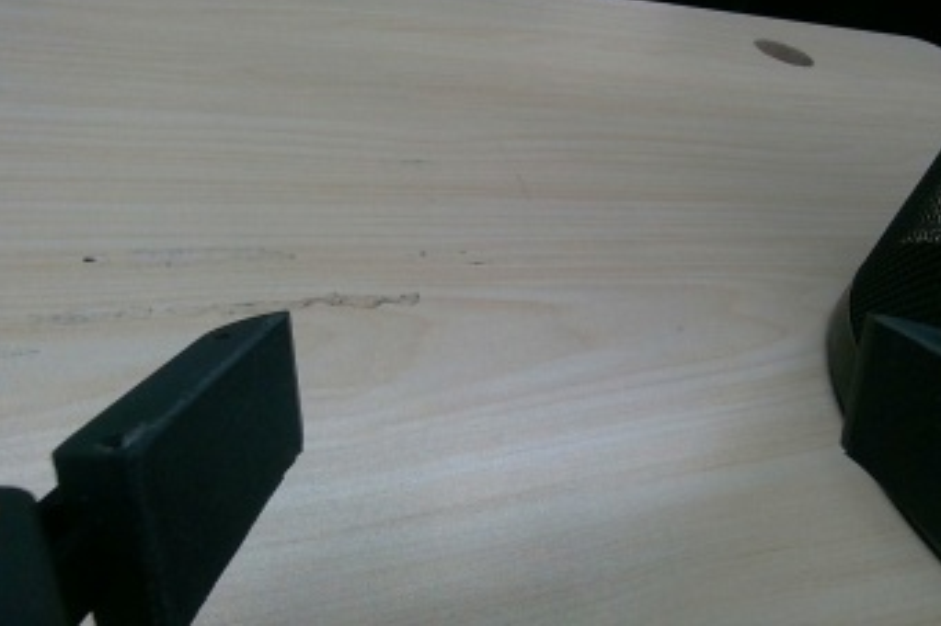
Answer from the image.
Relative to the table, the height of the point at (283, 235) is 0.0 inches.
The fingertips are 2.4 inches off the table.
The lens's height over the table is 5.5 inches.
